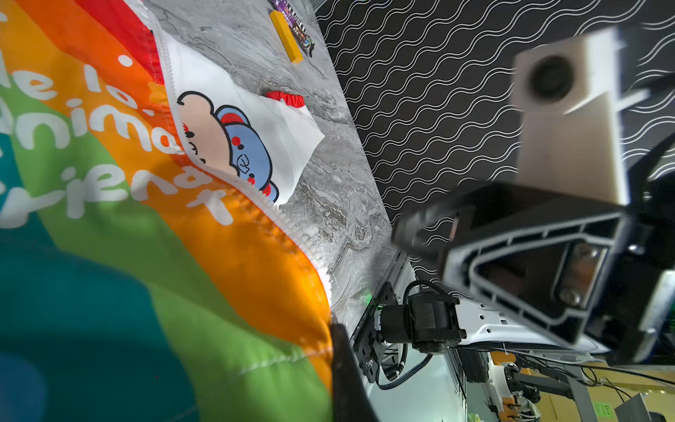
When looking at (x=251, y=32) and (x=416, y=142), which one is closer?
(x=251, y=32)

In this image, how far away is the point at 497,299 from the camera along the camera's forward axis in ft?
0.354

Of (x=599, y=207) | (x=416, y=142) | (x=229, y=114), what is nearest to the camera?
(x=599, y=207)

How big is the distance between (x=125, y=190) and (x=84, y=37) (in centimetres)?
12.3

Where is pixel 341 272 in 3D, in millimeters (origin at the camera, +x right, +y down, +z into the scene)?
(17, 125, 433)

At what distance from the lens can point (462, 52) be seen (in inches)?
21.85

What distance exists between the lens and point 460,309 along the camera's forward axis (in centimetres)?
38.4

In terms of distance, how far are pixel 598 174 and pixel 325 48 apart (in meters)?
0.674

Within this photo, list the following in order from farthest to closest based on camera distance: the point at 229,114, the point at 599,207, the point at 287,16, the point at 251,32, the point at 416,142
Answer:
the point at 416,142 → the point at 287,16 → the point at 251,32 → the point at 229,114 → the point at 599,207

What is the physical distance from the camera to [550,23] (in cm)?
46.7

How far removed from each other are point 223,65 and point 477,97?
547 millimetres

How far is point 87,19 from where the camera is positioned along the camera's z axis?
16.1 centimetres

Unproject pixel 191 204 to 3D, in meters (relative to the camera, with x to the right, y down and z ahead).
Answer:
(-0.069, 0.003, 0.115)

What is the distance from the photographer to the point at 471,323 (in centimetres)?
36.9

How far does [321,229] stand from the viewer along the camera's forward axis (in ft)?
1.374

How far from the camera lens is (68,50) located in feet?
0.489

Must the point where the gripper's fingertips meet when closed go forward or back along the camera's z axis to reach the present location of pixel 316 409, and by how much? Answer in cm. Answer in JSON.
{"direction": "back", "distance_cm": 3.6}

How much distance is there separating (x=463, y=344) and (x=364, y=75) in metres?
0.649

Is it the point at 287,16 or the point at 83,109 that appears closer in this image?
the point at 83,109

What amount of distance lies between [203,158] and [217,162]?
0.014m

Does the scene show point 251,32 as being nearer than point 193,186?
No

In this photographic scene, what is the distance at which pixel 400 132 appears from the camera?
0.668 metres

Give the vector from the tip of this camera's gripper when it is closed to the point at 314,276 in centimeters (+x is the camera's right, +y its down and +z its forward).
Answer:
(-0.7, -2.1, 0.3)

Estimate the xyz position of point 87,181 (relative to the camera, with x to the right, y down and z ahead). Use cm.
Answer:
(-11.8, -0.8, 11.2)

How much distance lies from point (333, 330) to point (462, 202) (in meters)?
0.109

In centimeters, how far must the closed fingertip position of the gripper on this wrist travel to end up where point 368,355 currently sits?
38.4

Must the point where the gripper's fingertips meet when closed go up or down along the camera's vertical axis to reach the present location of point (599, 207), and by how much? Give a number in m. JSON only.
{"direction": "up", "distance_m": 0.047}
